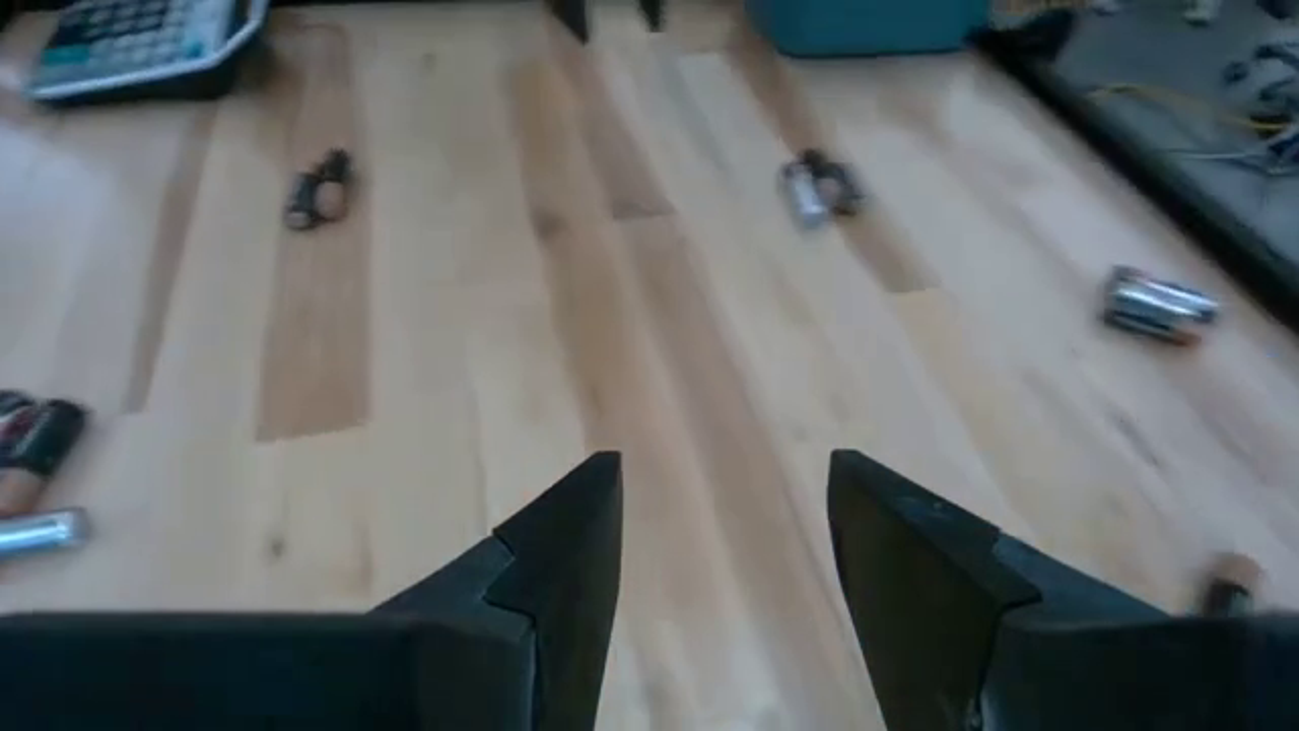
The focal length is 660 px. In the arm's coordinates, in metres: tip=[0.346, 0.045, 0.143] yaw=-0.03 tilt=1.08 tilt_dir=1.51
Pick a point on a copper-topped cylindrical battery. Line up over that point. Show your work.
Copper-topped cylindrical battery: pixel (33, 459)
Where the gripper would land: (667, 711)
Gap right in the picture ≈ -0.241 m
Gap up in the picture ≈ 0.078 m
Picture right, in the arm's axes = (cos(yaw), sin(yaw)) = (cos(-0.03), sin(-0.03)) = (1.000, -0.030)
Picture up, in the arm's axes = (-sin(yaw), cos(yaw)) = (0.030, 1.000)
Move = gap right * picture right + gap up * picture up = -0.241 * (1.000, -0.030) + 0.078 * (0.030, 1.000) = (-0.239, 0.085) m
New position = tip + move = (0.346, 0.045) + (-0.239, 0.085) = (0.107, 0.130) m
Length of the move = sqrt((-0.239)^2 + 0.085^2) = 0.254 m
Lined up to begin with (within 0.02 m)? 0.254 >= 0.02, so no
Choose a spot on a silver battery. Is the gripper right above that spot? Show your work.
Silver battery: pixel (808, 210)
Where the gripper would land: (667, 711)
Gap right in the picture ≈ 0.082 m
Gap up in the picture ≈ 0.264 m
Picture right, in the arm's axes = (cos(yaw), sin(yaw)) = (cos(-0.03), sin(-0.03)) = (1.000, -0.030)
Picture up, in the arm's axes = (-sin(yaw), cos(yaw)) = (0.030, 1.000)
Move = gap right * picture right + gap up * picture up = 0.082 * (1.000, -0.030) + 0.264 * (0.030, 1.000) = (0.090, 0.262) m
New position = tip + move = (0.346, 0.045) + (0.090, 0.262) = (0.436, 0.307) m
Length of the move = sqrt(0.090^2 + 0.262^2) = 0.277 m
Lined up (within 0.02 m)? 0.277 >= 0.02, so no
